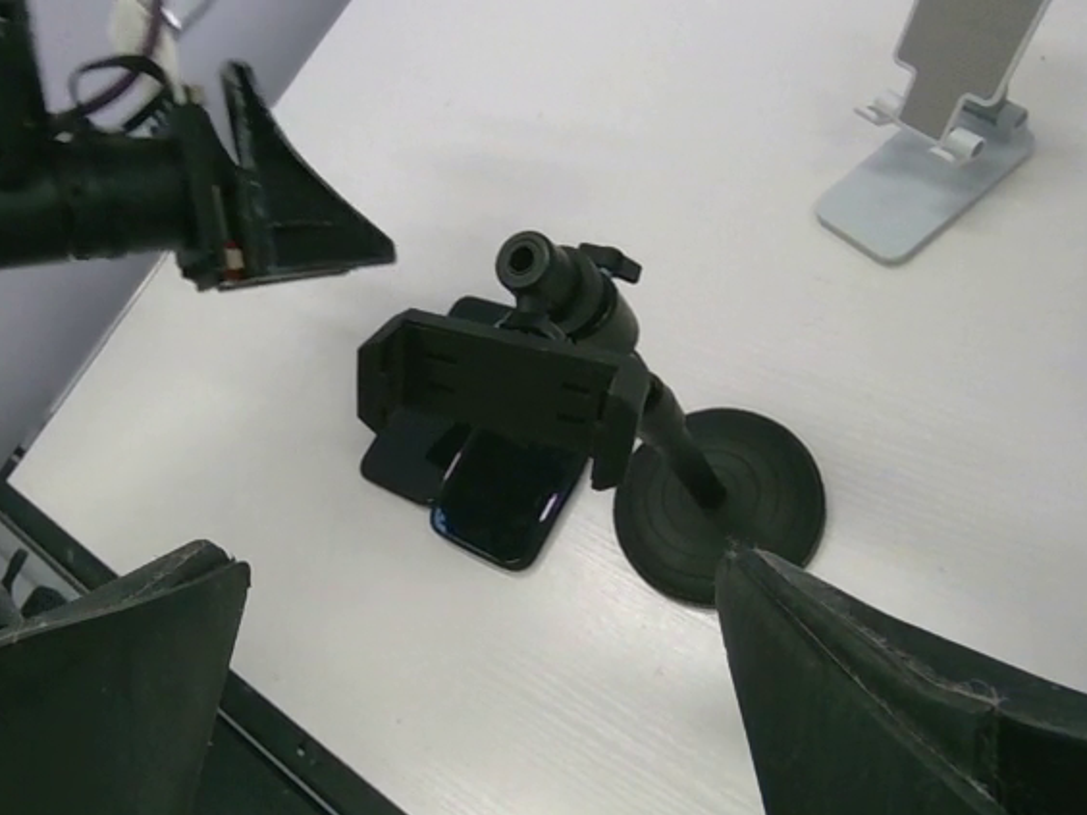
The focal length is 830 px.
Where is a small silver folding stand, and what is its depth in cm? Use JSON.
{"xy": [958, 145], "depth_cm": 43.4}
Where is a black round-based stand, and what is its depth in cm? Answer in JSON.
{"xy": [675, 534], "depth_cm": 44.0}
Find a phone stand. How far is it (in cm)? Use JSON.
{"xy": [715, 486], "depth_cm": 42.4}
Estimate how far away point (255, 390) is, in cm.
63.8
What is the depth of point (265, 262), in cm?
39.8
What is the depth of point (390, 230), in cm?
64.9
